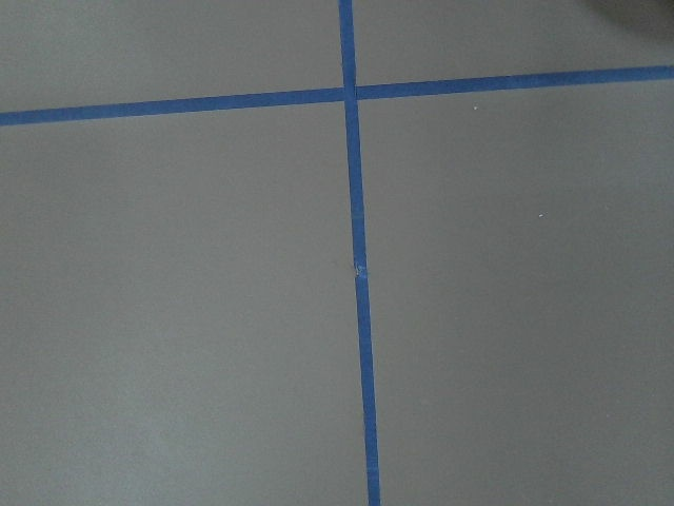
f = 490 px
Depth to the point at (368, 339), please.
A. 1047 millimetres
B. 641 millimetres
C. 392 millimetres
D. 240 millimetres
C. 392 millimetres
Give me the depth of the point at (629, 179).
A. 674 millimetres
B. 202 millimetres
C. 1231 millimetres
D. 369 millimetres
D. 369 millimetres
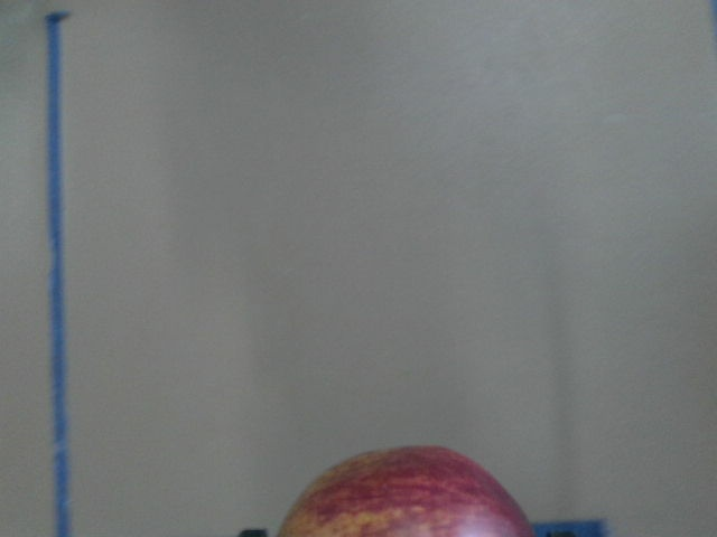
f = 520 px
Depth to the point at (239, 295), please.
A. 306 millimetres
B. 142 millimetres
A. 306 millimetres
Give me the depth of the point at (409, 269).
A. 289 millimetres
B. 161 millimetres
A. 289 millimetres
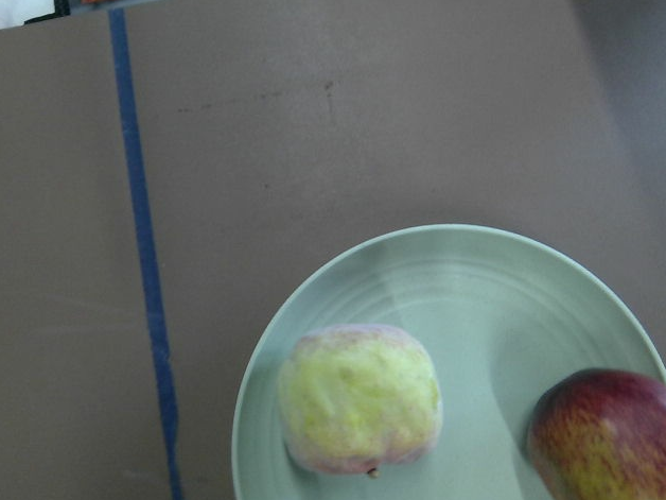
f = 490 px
Depth to the point at (247, 13), please.
A. 1269 millimetres
B. 2554 millimetres
C. 313 millimetres
D. 630 millimetres
C. 313 millimetres
Give me the depth of the point at (79, 28).
A. 311 millimetres
B. 588 millimetres
A. 311 millimetres
